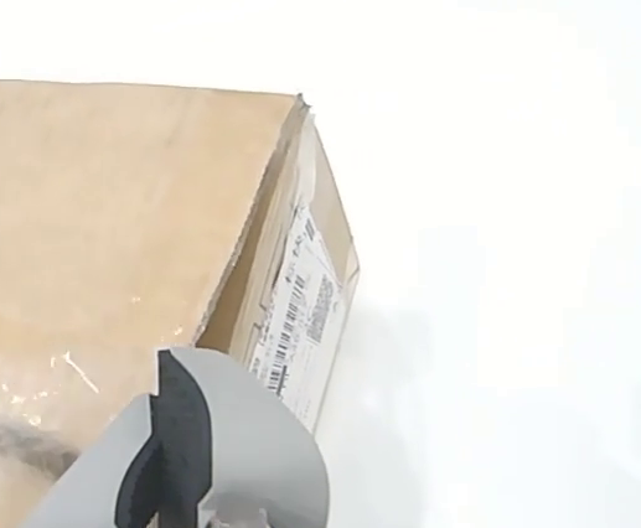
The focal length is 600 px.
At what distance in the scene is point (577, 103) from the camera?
1.110 feet

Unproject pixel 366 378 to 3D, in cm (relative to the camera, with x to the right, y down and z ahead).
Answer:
(2.3, 6.2, 31.9)

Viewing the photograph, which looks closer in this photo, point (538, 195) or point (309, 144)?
point (309, 144)

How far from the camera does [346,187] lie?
13.73 inches

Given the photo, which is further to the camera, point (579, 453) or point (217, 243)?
point (579, 453)

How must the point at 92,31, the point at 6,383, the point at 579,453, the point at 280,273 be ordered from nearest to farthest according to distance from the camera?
the point at 6,383, the point at 280,273, the point at 579,453, the point at 92,31

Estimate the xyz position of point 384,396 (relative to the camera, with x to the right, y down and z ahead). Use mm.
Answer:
(32, 70, 315)

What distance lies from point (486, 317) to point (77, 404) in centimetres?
22.4

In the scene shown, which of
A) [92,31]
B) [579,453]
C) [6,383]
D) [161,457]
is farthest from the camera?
[92,31]

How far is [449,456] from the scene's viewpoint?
0.301 m

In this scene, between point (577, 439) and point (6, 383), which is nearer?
point (6, 383)

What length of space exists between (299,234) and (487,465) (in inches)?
6.50

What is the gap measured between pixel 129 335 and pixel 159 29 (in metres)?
0.311

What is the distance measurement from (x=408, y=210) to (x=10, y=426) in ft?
0.800

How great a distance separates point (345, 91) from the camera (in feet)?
1.194

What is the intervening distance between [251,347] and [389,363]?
0.153 meters

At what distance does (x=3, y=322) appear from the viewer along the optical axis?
6.41 inches

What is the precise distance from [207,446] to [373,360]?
237 millimetres

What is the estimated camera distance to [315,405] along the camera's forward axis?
0.274 m

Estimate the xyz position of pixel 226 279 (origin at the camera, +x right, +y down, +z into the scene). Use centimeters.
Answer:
(-2.7, 0.6, 16.8)

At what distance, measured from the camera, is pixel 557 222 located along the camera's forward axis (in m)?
0.324

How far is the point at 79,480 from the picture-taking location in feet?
0.285

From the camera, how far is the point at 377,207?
343 millimetres
